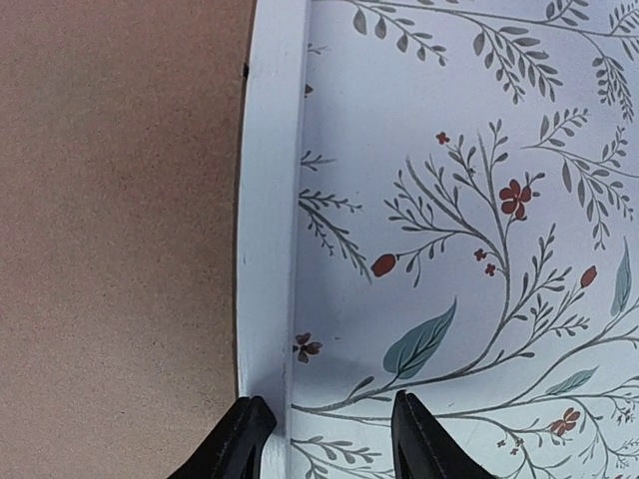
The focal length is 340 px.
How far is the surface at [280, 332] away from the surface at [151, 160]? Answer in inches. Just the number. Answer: 2.6
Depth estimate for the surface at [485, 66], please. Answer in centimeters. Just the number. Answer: 9.8
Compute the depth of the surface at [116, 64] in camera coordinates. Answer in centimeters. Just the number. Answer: 9.0
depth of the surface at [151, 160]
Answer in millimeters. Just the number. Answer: 93
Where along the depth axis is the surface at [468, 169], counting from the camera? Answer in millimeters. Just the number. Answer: 102
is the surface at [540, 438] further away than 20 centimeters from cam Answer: Nope.
